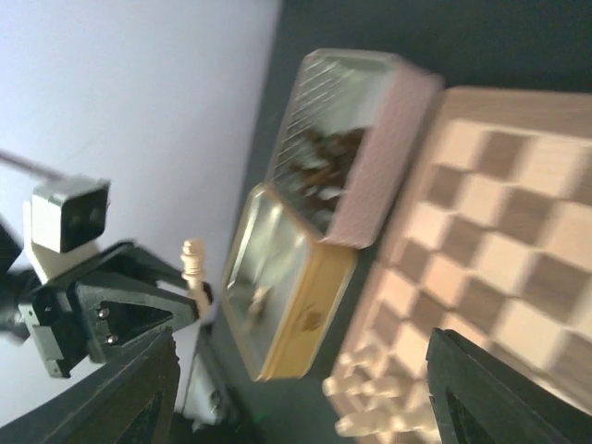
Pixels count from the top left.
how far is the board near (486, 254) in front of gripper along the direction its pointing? roughly 12.4 cm
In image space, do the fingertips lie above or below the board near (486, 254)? below
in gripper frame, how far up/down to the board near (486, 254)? down: 4.4 cm
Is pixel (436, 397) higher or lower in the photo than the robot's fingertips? lower
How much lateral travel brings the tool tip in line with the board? right: 11.6 cm
